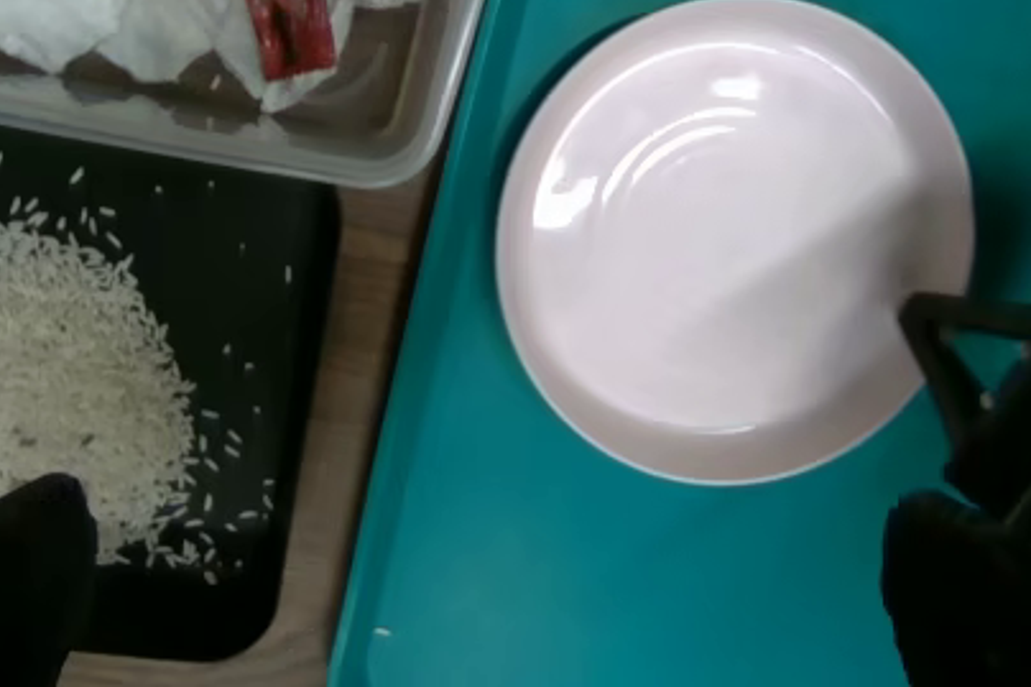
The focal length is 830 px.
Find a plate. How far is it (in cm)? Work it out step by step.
Pixel: (736, 197)
Opposite edges: (628, 461), (835, 14)
Size in the image = sqrt((835 - 628)^2 + (461 - 14)^2) = 493 px
True size: about 19.3 cm
Distance from the camera = focal length * true size / size in the image = 830 * 19.3 / 493 = 32.5 cm
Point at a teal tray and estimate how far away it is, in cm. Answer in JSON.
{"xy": [560, 570], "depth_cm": 34.4}
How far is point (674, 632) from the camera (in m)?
0.354
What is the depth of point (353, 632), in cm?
33.1
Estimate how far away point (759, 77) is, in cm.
32.5
